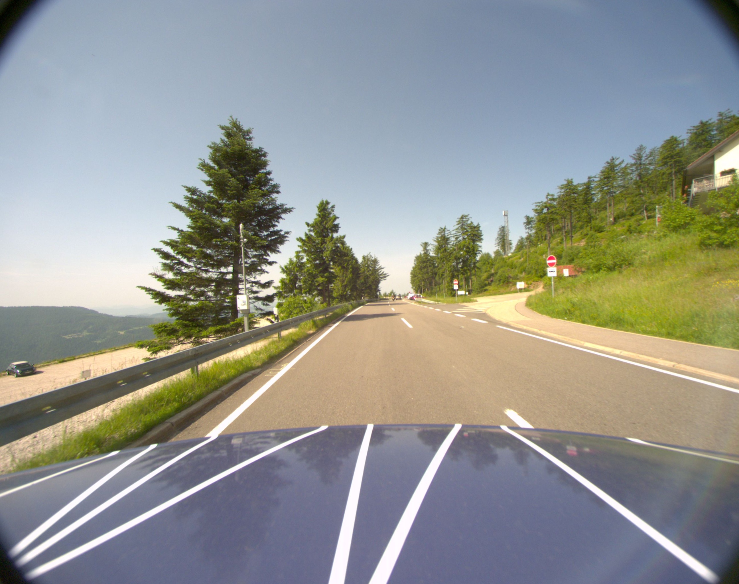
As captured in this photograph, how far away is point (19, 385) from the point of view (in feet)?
93.5

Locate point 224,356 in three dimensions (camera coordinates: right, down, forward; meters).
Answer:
(-2.88, 1.21, 5.11)

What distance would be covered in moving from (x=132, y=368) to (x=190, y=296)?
30.7m

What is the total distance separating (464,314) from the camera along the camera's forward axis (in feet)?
58.0

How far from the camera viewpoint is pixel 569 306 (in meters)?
12.5

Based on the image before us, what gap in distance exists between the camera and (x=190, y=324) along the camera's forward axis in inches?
514

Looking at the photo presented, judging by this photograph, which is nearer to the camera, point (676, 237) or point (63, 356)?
point (676, 237)

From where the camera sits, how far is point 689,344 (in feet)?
20.5

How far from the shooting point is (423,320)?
14.8 meters

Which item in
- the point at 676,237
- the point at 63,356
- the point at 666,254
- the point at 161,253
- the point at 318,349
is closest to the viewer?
the point at 318,349

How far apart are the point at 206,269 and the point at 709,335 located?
17.3 meters

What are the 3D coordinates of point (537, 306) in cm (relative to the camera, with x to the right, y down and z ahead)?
(987, 70, 1542)

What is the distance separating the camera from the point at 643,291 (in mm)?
11394

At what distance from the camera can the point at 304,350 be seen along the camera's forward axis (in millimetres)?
7855

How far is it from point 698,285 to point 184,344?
22115 millimetres

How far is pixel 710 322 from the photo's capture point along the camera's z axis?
6.60 metres

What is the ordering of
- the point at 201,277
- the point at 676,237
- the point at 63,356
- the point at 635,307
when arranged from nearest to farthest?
the point at 635,307
the point at 201,277
the point at 676,237
the point at 63,356

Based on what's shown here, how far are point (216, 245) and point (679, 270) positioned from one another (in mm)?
23759

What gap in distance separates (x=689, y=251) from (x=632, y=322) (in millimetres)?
13990

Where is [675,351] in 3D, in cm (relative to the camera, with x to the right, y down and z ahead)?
(707, 132, 603)

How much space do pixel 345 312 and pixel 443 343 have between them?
15.0 meters

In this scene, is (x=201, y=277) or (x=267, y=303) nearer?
(x=201, y=277)
